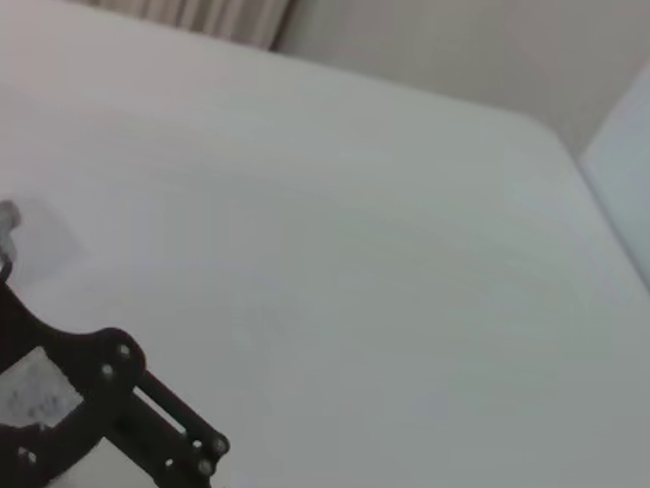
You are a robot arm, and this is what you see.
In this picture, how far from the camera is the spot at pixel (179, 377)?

Depth: 41.2 cm.

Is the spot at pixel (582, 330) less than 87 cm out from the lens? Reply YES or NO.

YES

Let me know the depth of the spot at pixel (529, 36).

I'd say 113.6 cm.

